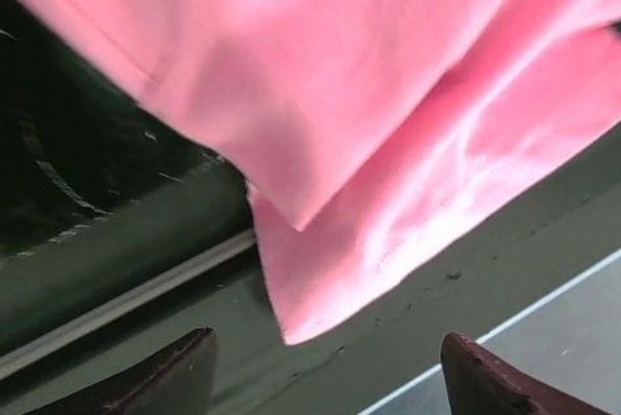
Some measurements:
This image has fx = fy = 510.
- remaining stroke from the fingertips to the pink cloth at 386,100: 5 centimeters
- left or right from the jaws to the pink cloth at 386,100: right
